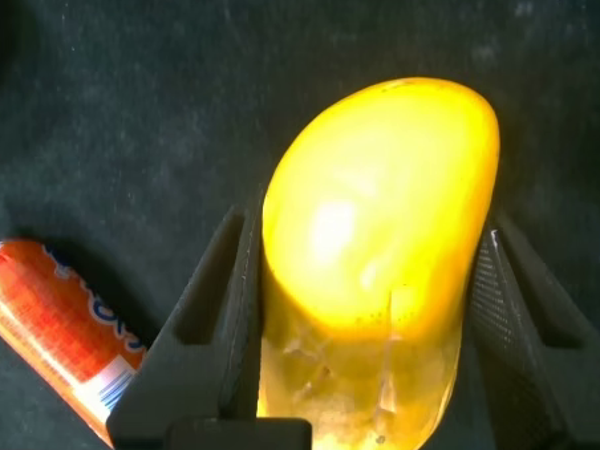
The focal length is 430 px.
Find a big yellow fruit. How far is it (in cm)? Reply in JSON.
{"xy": [376, 207], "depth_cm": 9.7}
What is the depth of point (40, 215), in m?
0.14
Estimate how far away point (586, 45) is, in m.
0.10
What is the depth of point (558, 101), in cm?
10.8
